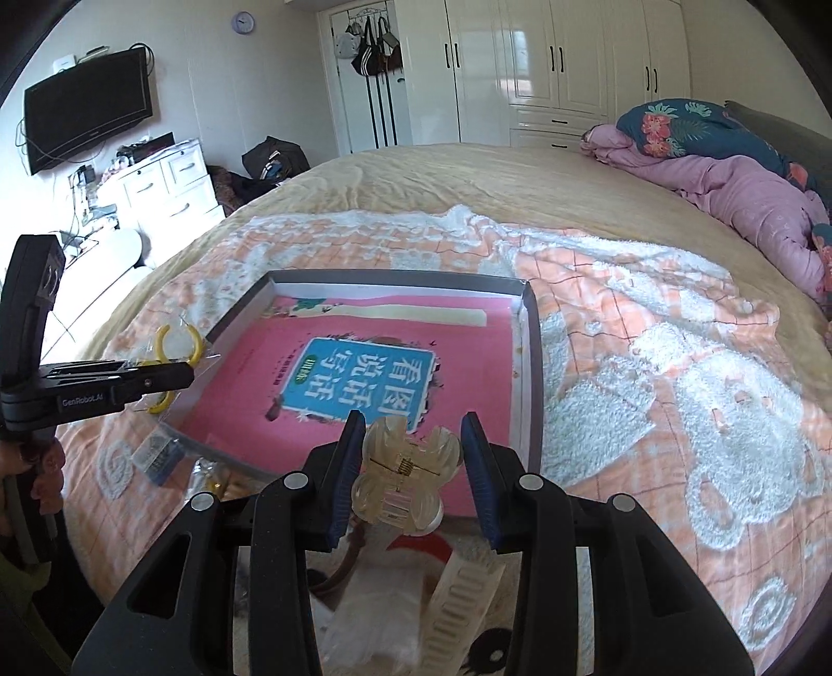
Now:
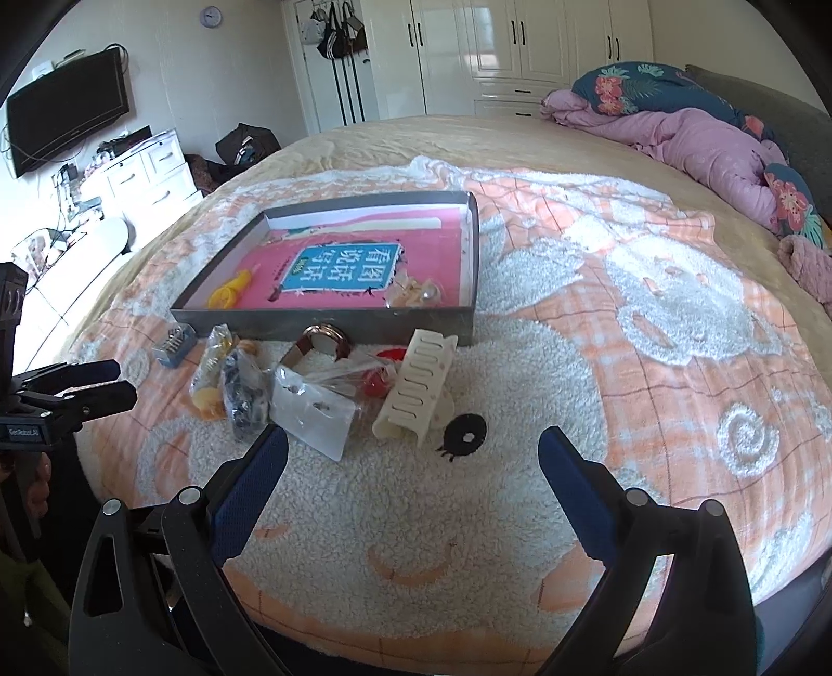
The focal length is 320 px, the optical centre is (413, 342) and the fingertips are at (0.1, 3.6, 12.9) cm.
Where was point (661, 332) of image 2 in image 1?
[724, 503]
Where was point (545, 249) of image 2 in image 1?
[614, 378]
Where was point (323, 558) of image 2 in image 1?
out of view
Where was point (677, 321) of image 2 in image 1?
[739, 475]
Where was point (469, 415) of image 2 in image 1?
[500, 630]
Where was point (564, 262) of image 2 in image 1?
[635, 400]
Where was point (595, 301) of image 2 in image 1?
[666, 469]
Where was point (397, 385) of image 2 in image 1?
[424, 632]
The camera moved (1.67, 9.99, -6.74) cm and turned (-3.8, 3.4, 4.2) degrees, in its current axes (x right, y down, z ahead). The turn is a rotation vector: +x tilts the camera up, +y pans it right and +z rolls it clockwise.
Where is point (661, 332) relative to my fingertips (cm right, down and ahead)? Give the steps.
Match in image 1: (724, 503)
Lens distortion: too large to triangulate
Depth ≈ 21.2 cm
Right of the camera ≈ 21.1 cm
Down from the camera ≈ -0.8 cm
Offset = (right, down, depth) - fingertips = (21.1, -0.8, 21.2) - (0.1, 3.6, 12.9) = (21.0, -4.4, 8.3) cm
Between the fingers? no
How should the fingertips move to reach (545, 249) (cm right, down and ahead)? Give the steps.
Match in image 1: (614, 378)
Lens distortion: too large to triangulate
Depth ≈ 30.6 cm
Right of the camera ≈ 13.9 cm
Down from the camera ≈ -9.7 cm
Offset = (right, down, depth) - fingertips = (13.9, -9.7, 30.6) - (0.1, 3.6, 12.9) = (13.8, -13.3, 17.7) cm
Between the fingers? no
